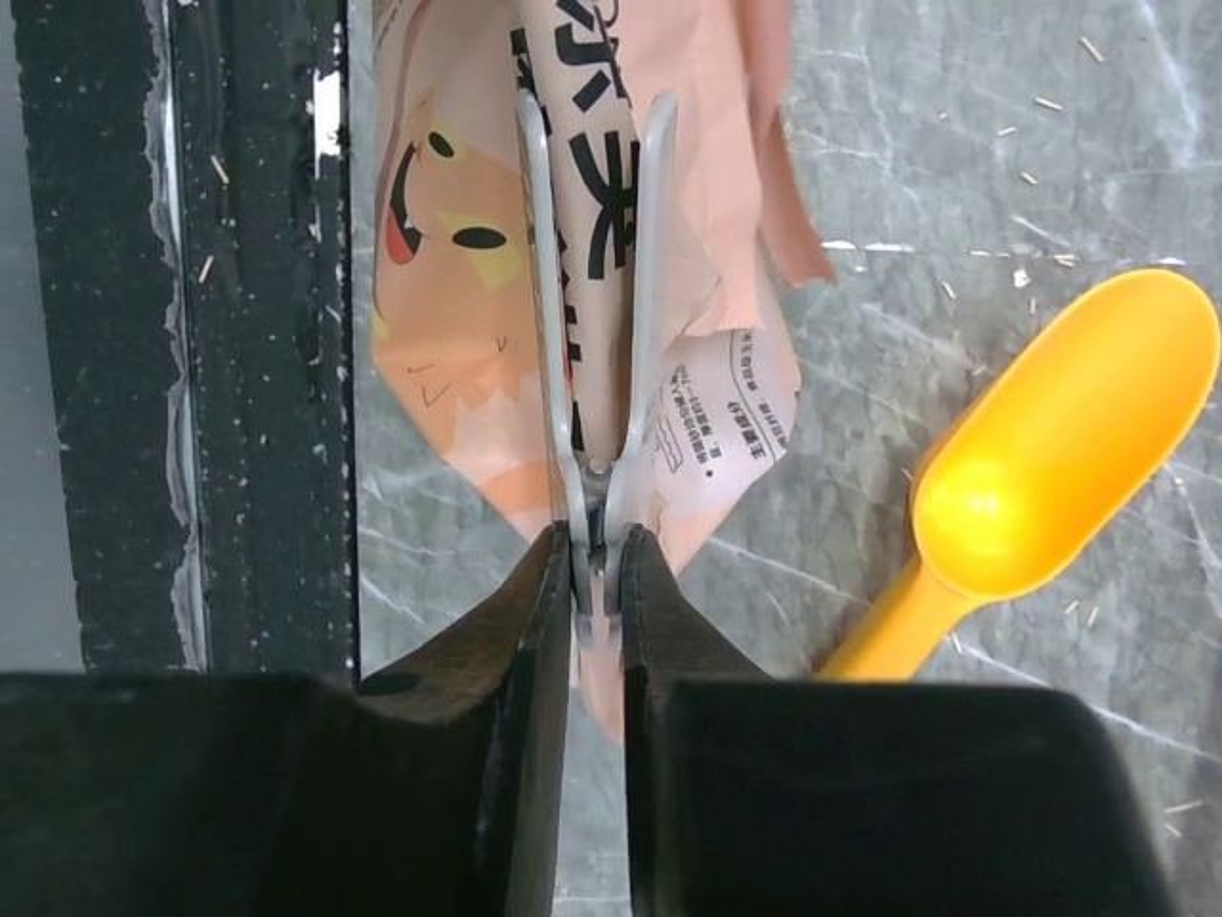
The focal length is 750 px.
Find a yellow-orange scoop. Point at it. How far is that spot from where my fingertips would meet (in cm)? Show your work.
Where the fingertips would meet: at (598, 548), depth: about 14.9 cm
Yellow-orange scoop: at (1104, 392), depth: about 24.6 cm
Ahead = object depth - fingertip depth = 24.6 - 14.9 = 9.7 cm
Right of the fingertips: about 16.4 cm
Down from the fingertips: about -3.9 cm
Straight-line distance = sqrt(ahead^2 + right^2 + down^2) = sqrt(9.7^2 + 16.4^2 + (-3.9)^2) = 19.4 cm
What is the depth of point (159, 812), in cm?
3.0
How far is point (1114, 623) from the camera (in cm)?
30.6
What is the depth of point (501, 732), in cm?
6.8
